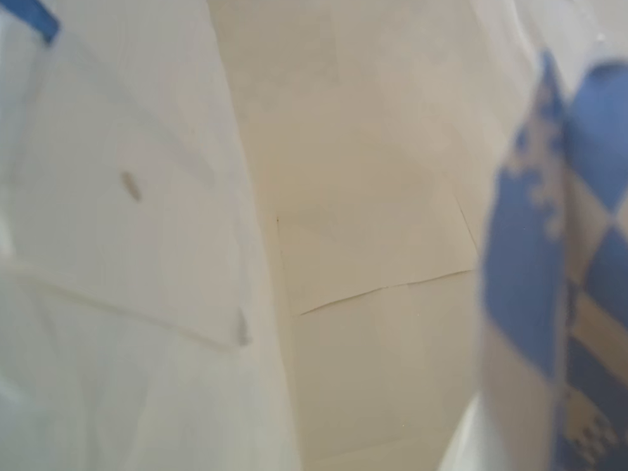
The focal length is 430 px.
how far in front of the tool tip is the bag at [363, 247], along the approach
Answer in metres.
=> 0.232 m
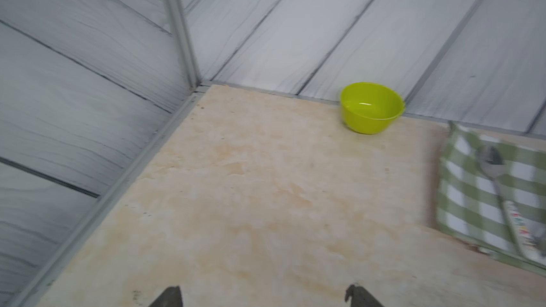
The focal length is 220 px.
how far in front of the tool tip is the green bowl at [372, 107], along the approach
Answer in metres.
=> 0.377 m
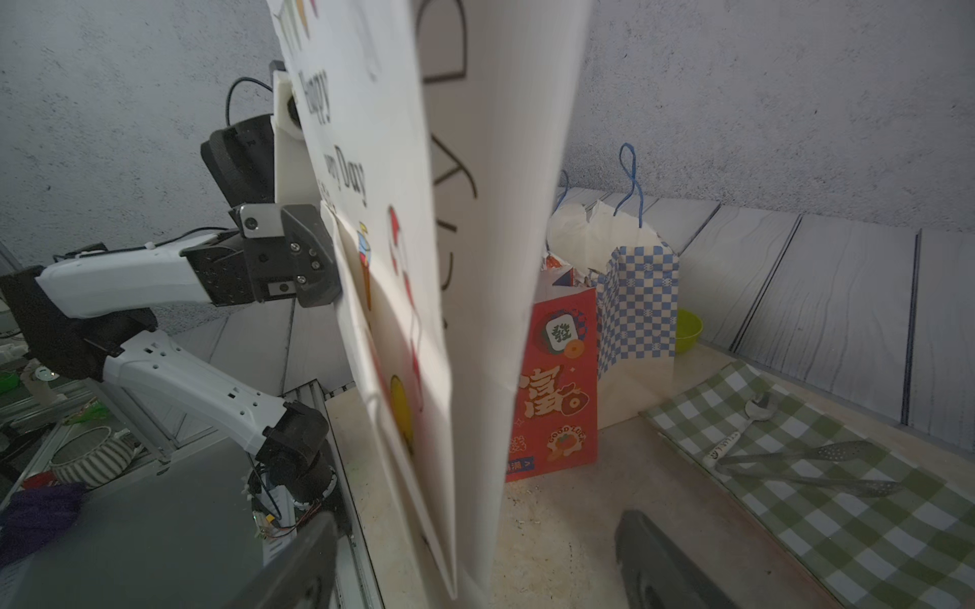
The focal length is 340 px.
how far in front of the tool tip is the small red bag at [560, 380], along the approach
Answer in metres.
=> 0.301 m
